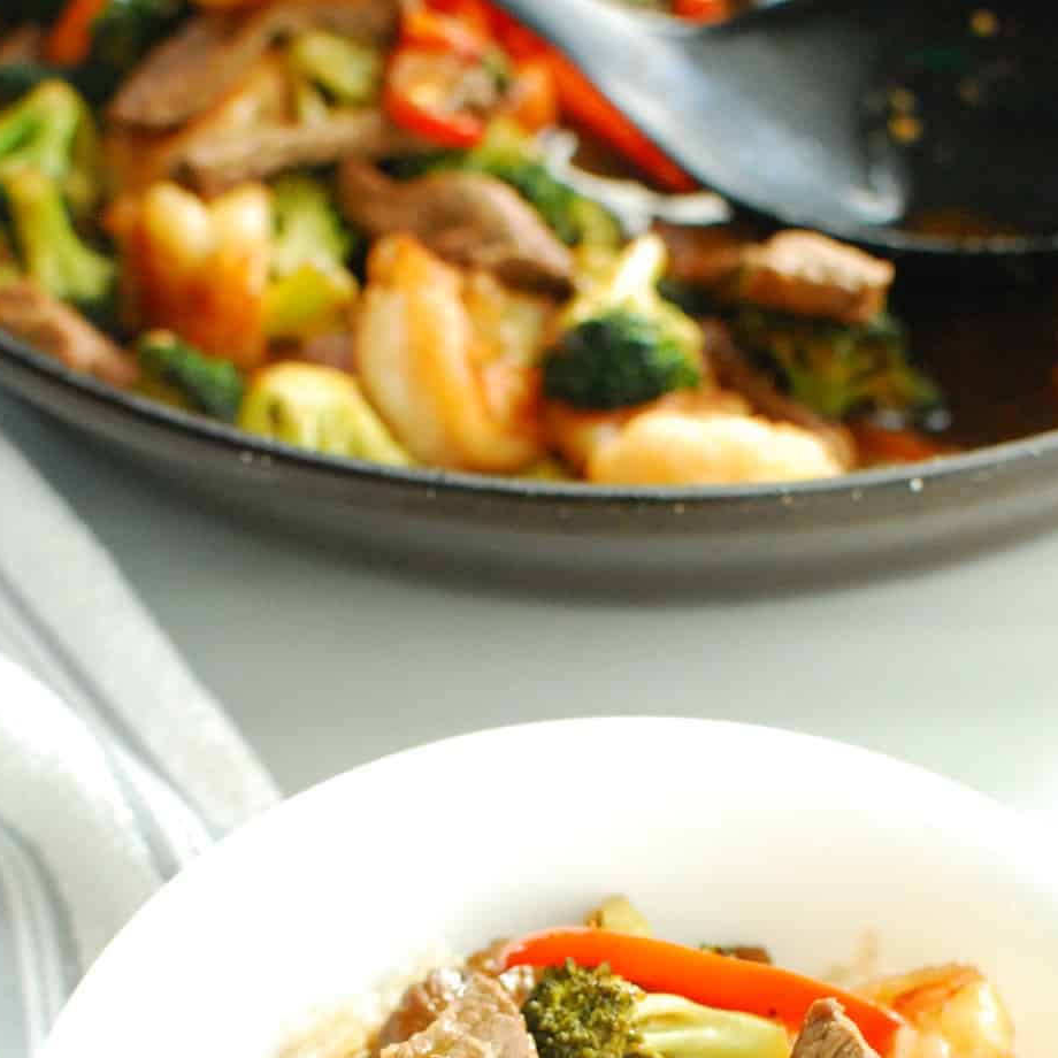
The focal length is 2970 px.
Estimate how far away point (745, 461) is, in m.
0.57
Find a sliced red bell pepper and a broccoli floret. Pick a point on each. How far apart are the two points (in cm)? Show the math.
Sliced red bell pepper: at (700, 976), depth ≈ 46.0 cm
Broccoli floret: at (635, 1049), depth ≈ 43.8 cm
Gap in the image plane ≈ 1.5 cm
Depth gap = 46.0 - 43.8 = 2.2 cm
Total distance = √(gap in the image plane² + depth gap²) = √(1.5² + 2.2²) = 2.7 cm
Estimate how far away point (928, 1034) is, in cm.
44.5
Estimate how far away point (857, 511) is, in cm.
53.9
